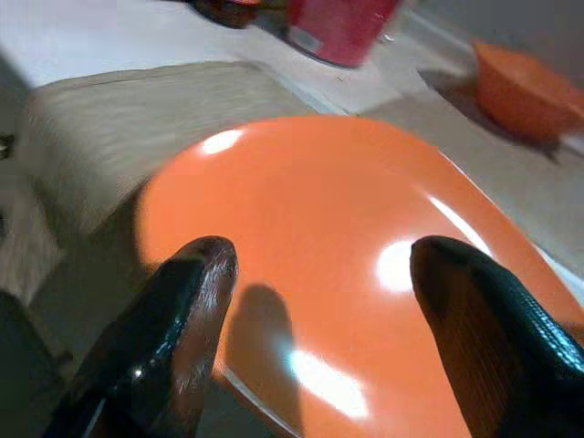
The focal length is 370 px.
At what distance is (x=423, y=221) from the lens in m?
0.231

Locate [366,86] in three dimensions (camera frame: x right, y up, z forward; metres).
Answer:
(0.075, 0.137, 0.384)

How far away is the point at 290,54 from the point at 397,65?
173mm

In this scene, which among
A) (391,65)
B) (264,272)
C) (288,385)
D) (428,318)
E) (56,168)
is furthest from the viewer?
(391,65)

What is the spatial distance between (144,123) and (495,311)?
0.643 feet

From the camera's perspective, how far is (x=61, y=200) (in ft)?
0.638

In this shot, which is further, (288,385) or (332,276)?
(332,276)

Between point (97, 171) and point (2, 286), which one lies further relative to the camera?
point (2, 286)

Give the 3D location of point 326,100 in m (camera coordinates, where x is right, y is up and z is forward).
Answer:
(0.028, 0.102, 0.321)

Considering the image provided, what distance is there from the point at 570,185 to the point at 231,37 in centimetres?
38.9

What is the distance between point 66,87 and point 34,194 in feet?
0.208

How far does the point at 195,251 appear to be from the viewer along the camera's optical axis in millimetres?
84

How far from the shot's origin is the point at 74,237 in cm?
19.6

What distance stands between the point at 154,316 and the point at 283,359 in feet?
0.234

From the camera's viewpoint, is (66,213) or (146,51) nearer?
(66,213)

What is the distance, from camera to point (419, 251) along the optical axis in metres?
0.098

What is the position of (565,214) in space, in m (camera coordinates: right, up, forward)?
(0.253, 0.003, 0.344)

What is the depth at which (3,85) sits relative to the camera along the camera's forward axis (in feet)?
0.727

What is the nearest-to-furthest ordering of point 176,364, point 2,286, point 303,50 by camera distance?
1. point 176,364
2. point 2,286
3. point 303,50

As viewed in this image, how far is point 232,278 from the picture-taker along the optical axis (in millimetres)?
101

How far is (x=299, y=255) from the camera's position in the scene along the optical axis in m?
0.166

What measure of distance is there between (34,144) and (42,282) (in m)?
0.088

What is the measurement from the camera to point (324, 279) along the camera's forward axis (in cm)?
16.2
